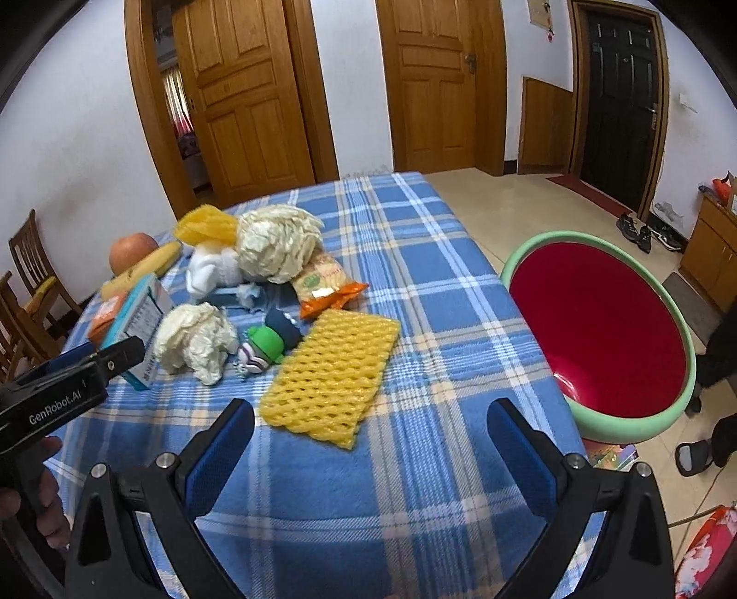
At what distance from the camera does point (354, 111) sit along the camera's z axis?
1249 millimetres

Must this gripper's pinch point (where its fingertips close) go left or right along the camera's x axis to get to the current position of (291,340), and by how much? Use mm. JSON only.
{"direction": "left", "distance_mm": 51}

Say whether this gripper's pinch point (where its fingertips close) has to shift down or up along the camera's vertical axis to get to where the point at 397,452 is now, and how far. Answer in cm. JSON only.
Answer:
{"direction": "down", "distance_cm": 2.9}

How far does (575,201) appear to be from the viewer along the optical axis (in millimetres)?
1554

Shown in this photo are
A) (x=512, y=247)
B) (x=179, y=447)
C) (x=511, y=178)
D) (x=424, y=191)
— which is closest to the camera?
(x=179, y=447)

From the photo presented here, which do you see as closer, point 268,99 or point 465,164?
point 268,99

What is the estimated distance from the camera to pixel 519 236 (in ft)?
4.070

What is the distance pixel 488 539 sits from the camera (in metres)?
0.091

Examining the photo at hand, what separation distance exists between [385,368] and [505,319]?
0.089m

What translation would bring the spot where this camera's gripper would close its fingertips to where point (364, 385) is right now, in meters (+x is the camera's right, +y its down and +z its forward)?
(-0.004, -0.002, 0.016)

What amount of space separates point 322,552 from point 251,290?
180 millimetres

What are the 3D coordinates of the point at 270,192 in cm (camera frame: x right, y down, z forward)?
(-67.4, -87.2, 170.9)

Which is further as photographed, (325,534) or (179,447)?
(179,447)

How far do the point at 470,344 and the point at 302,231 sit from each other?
0.461 feet

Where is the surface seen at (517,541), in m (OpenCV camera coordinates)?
(0.069, 0.102, 0.087)

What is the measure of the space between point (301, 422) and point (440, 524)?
0.085 meters

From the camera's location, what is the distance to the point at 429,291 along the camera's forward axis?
20.3 centimetres

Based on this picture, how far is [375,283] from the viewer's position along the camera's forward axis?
0.710 ft

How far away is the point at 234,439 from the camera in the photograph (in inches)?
3.46

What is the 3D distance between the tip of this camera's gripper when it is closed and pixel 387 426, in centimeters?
2.3

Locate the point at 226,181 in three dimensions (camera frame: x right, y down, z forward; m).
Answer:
(-1.001, -0.976, 1.632)

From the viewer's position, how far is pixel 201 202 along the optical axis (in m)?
2.097

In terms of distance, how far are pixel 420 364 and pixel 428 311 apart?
0.044m

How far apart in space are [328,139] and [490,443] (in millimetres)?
1610

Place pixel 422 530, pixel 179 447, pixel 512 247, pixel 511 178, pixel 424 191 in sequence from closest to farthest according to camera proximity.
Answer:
pixel 422 530, pixel 179 447, pixel 424 191, pixel 512 247, pixel 511 178

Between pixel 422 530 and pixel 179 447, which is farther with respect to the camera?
pixel 179 447

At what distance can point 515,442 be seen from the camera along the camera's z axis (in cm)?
8.1
